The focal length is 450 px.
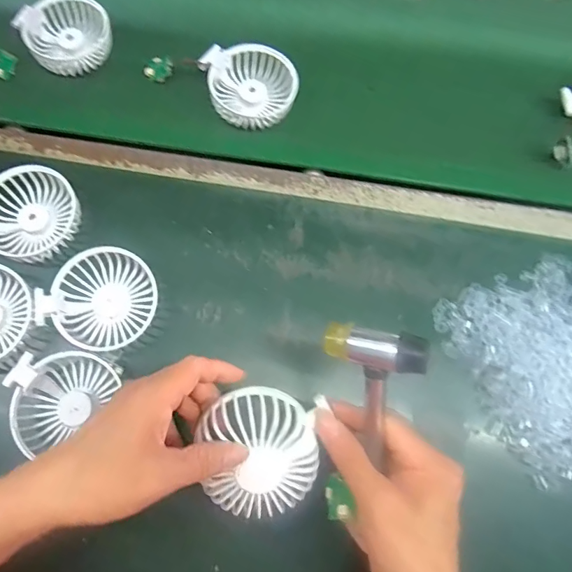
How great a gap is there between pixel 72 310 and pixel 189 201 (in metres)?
0.149

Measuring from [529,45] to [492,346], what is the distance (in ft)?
1.163

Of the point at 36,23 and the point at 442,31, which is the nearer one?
the point at 36,23

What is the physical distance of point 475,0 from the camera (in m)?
0.551

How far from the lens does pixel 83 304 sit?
1.235ft

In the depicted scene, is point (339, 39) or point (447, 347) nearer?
point (447, 347)

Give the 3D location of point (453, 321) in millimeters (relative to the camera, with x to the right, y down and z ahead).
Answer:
(147, 31, 432)

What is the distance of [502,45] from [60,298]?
21.77 inches

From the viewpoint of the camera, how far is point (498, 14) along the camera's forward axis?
21.50 inches

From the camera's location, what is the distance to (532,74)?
53.4 centimetres

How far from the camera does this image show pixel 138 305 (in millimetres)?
395

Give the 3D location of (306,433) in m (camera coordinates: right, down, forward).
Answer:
(0.011, 0.099, 0.307)

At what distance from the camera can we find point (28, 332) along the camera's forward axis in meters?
0.364

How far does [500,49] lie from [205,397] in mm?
512

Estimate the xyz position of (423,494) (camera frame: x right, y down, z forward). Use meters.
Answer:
(0.078, 0.122, 0.281)

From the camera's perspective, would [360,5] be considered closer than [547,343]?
No

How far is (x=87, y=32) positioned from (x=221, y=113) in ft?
0.568

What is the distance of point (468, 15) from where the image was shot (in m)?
0.546

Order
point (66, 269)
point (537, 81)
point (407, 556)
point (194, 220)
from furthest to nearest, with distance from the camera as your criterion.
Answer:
point (537, 81) > point (194, 220) > point (66, 269) > point (407, 556)

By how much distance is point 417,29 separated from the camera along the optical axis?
0.548 metres

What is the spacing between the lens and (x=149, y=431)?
25.2cm

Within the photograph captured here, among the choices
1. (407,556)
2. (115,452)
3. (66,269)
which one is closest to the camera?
(115,452)

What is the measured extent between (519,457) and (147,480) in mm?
324
